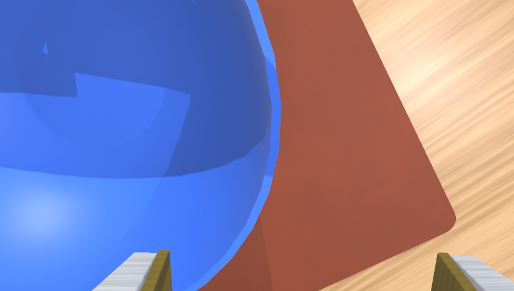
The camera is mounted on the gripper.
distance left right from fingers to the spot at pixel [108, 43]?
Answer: 8.2cm left
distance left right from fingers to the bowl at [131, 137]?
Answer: 7.6cm left
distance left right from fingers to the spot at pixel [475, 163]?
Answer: 10.6cm right
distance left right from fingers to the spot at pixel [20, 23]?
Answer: 12.2cm left
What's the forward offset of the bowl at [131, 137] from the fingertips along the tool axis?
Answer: 11.6cm
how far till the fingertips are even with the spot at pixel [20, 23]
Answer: 11.4cm
